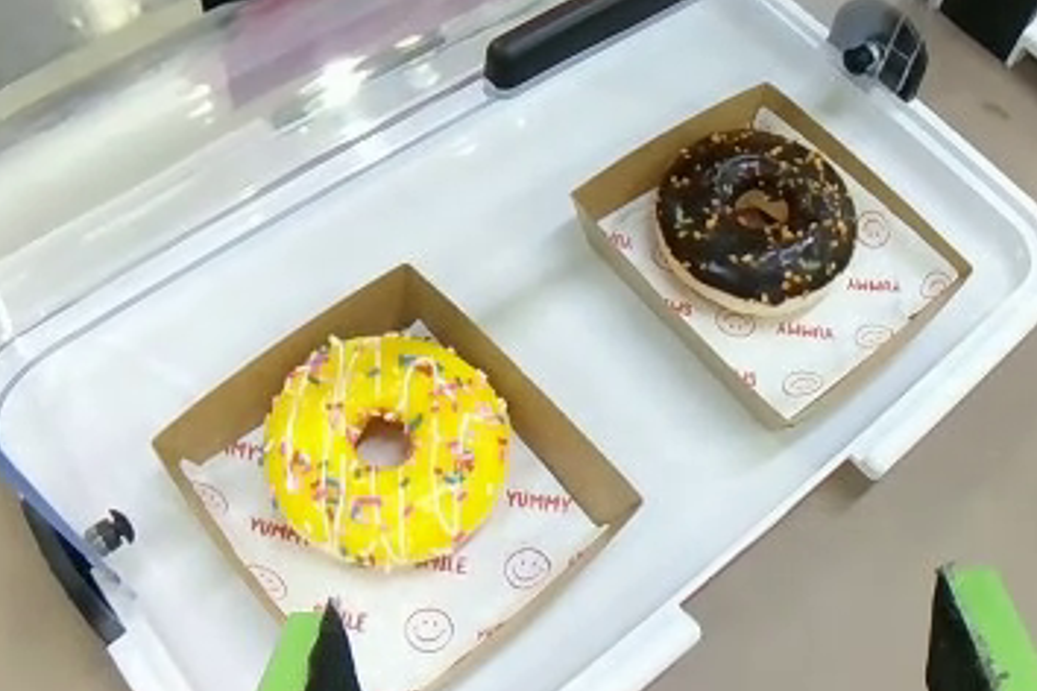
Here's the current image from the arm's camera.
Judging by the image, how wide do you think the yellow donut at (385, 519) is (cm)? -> ~9.3 cm
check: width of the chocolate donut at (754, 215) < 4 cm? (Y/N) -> N
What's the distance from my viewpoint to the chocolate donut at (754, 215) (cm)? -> ~47.9 cm
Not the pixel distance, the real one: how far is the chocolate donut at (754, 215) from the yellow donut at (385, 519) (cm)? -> ~21.6 cm
